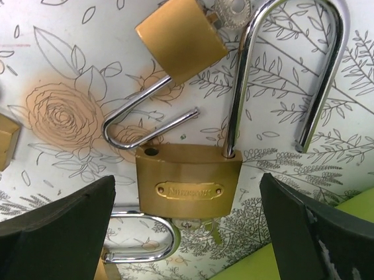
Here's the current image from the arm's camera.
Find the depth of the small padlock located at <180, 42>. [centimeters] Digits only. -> 10.4
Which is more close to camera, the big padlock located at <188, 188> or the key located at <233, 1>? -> key
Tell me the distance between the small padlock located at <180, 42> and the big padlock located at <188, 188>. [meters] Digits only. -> 0.075
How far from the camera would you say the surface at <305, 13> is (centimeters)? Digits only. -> 10.7
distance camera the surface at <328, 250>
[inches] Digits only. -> 3.0
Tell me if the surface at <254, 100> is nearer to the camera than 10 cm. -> No.
